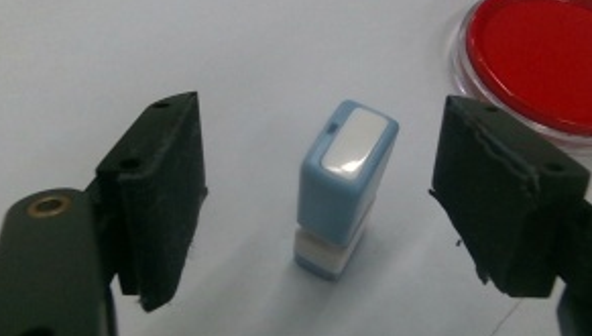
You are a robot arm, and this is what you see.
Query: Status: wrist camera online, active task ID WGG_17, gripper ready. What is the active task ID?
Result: WGG_17
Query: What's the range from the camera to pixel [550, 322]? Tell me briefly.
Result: Estimated at 13.2cm.
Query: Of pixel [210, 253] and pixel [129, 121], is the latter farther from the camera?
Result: Yes
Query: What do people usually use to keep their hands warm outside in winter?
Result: Gloves or mittens
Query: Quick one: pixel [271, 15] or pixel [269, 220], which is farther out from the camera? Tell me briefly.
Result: Pixel [271, 15].
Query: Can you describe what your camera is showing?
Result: A small blue and white stamp stands on a white surface between two black gripper fingers, with a round red pad in a clear case at the upper right.
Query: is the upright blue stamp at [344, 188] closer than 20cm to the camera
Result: Yes
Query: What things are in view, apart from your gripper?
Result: A blue stamp and a round red ink pad on a white surface
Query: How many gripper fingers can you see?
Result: Two
